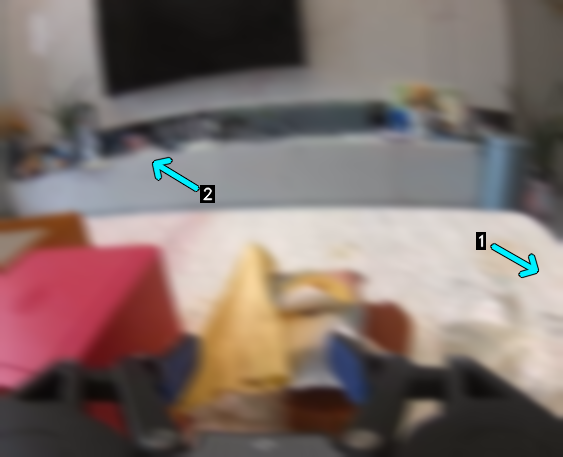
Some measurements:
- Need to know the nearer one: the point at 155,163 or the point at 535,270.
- The point at 535,270.
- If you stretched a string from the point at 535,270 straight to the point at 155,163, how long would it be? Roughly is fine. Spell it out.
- One hundred seventy-five centimetres.
